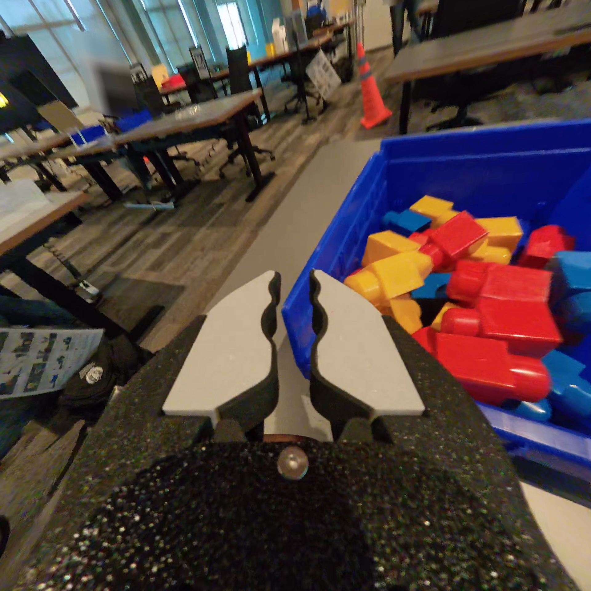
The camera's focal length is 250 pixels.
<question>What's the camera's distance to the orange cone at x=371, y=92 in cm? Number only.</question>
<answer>266</answer>
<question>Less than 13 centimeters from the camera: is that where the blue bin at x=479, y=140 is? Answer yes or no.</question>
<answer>No</answer>
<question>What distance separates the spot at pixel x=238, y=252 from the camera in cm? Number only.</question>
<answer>182</answer>
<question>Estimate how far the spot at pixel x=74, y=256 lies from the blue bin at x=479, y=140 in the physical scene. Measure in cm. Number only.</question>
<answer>327</answer>
